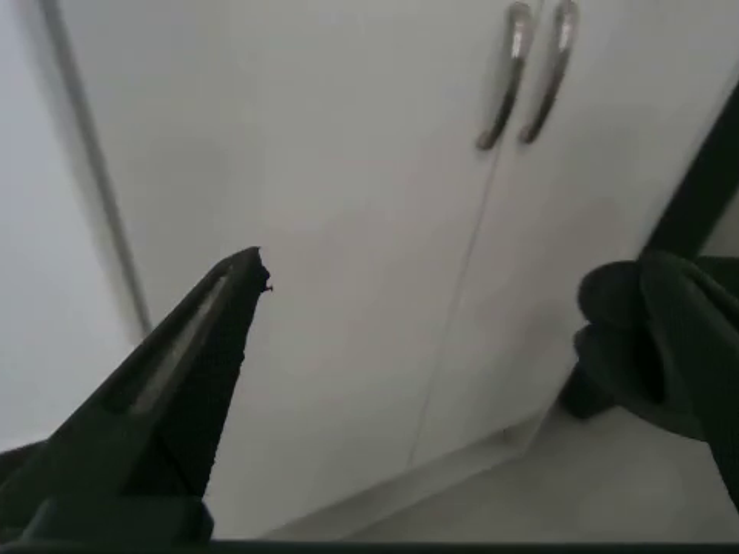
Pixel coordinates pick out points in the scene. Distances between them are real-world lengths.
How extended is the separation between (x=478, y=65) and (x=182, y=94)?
11.9cm

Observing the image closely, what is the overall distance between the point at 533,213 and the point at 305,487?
0.768 feet

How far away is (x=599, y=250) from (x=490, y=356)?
10.8cm

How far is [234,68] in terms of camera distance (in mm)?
165

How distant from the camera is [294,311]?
0.786 feet

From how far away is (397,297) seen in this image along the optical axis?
0.271 metres

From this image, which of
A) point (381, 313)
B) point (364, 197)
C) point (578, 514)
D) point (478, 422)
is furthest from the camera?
point (578, 514)

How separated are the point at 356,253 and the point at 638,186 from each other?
207 mm

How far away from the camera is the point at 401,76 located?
0.642ft

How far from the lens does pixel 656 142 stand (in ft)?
0.990

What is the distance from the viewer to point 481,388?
38.4cm

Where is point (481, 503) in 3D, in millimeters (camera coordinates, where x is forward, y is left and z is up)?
(630, -144, -292)

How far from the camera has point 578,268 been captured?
342 mm

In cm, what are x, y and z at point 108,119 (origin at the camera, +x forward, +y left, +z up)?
(15.6, 7.7, 4.7)

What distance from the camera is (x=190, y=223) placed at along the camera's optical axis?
0.617 feet

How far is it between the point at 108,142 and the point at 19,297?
0.060 metres

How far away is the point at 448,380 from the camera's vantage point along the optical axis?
0.353 metres

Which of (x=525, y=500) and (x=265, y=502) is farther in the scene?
(x=525, y=500)

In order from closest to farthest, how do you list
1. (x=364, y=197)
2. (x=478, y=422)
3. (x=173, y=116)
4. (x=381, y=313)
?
(x=173, y=116), (x=364, y=197), (x=381, y=313), (x=478, y=422)

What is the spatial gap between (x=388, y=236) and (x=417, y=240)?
0.063 ft

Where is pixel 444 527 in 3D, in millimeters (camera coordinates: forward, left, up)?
(604, -92, -307)

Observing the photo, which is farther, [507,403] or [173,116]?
[507,403]
